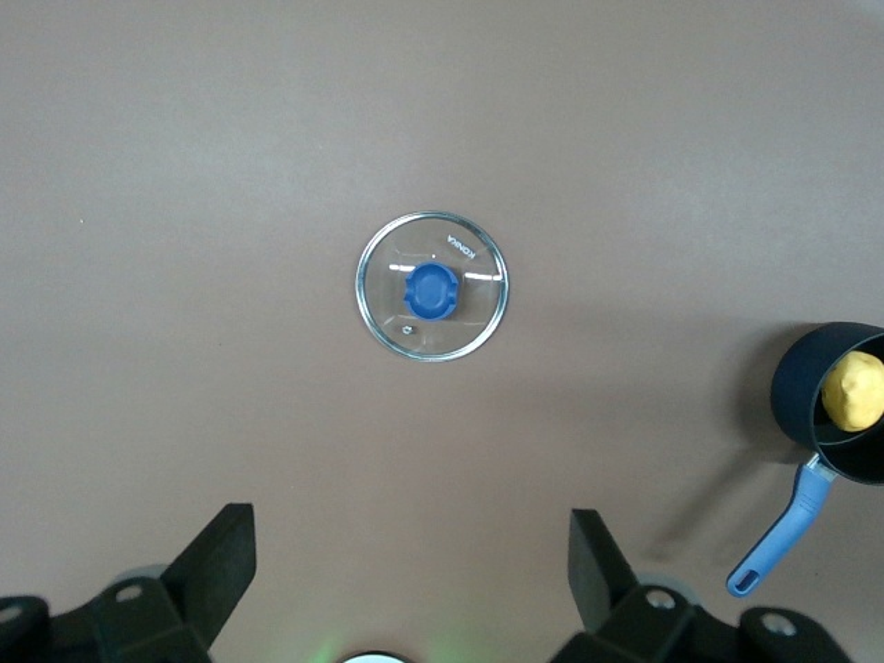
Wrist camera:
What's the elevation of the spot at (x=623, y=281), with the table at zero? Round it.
0 centimetres
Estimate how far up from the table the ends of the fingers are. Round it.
47 centimetres
